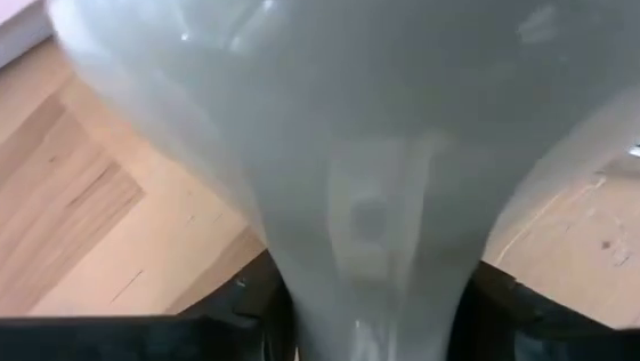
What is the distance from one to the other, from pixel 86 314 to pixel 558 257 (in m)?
0.138

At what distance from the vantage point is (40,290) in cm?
10.7

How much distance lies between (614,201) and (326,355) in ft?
0.306

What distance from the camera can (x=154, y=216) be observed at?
0.108 m

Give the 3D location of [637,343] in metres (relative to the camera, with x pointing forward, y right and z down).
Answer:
(0.036, 0.031, 0.016)

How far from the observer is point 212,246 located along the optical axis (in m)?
0.107

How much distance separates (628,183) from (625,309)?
36 millimetres

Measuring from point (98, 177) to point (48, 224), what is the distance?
0.020 meters

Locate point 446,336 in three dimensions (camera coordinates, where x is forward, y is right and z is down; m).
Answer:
(0.079, 0.027, 0.033)

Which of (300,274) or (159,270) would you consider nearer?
(300,274)

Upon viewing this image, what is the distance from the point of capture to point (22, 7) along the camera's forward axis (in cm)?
10.2

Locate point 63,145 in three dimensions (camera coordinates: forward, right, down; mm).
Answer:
(109, -77, -10)

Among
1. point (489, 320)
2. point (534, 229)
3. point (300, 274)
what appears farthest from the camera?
point (534, 229)

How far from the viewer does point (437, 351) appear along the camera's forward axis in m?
0.081

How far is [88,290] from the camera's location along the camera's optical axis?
10.7 cm

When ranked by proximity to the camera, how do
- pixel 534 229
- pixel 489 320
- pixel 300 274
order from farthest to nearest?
1. pixel 534 229
2. pixel 300 274
3. pixel 489 320

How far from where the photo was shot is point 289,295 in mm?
79

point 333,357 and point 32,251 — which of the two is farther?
point 32,251

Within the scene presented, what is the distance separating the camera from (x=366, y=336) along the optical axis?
0.255ft

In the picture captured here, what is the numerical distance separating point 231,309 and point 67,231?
7.5cm

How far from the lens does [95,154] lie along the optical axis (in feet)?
0.356

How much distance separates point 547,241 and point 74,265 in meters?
0.138

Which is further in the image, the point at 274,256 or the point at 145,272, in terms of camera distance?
the point at 145,272
